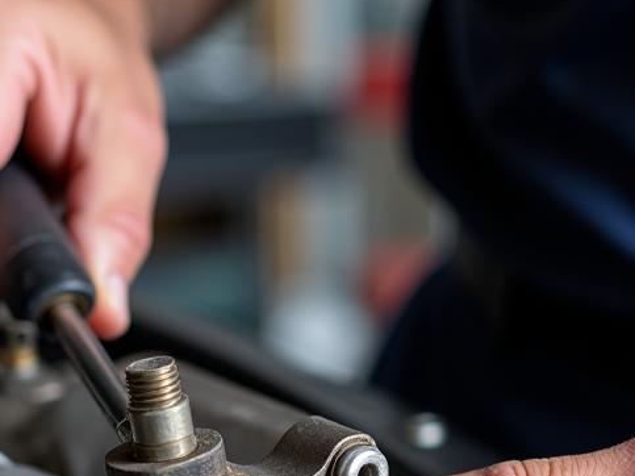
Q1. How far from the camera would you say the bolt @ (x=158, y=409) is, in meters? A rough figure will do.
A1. 0.52

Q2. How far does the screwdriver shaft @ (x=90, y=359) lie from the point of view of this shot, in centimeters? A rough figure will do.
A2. 63

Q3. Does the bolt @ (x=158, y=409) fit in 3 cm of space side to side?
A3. yep

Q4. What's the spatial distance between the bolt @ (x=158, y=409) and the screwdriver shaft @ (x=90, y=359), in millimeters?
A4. 110

